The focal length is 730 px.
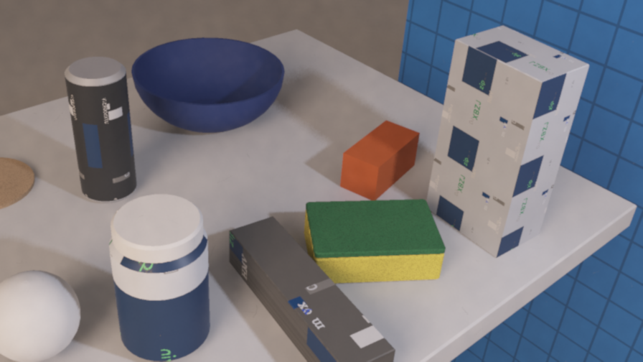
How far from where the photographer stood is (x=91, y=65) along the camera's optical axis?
2.163 feet

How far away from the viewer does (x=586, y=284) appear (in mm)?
1184

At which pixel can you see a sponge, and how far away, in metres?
(374, 240), 0.636 metres

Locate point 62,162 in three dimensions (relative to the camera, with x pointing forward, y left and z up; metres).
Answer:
(0.766, 0.271, 0.019)

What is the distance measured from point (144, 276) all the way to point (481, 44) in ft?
1.13

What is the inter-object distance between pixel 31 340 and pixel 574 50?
33.07 inches

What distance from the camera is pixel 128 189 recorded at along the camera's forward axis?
71.6 centimetres

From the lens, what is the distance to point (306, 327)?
551mm

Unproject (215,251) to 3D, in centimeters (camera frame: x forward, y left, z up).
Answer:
(66.6, 9.6, -6.4)

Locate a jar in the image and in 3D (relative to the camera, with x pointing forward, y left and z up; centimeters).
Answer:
(161, 276), at (50.3, 11.0, -6.6)

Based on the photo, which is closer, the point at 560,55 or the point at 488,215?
the point at 560,55

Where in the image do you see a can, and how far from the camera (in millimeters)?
[102, 128], 663 millimeters

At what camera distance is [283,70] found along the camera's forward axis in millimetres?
841

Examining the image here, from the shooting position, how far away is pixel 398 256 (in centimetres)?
63.1

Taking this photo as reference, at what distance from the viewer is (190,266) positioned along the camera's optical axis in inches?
20.14

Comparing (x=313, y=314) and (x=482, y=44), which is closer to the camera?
(x=313, y=314)

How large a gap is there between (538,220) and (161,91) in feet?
1.49

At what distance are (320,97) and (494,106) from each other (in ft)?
1.09

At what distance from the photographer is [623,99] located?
1.03 meters

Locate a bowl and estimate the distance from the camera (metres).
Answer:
(208, 82), 0.905 metres

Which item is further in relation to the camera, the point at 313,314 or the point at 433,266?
the point at 433,266
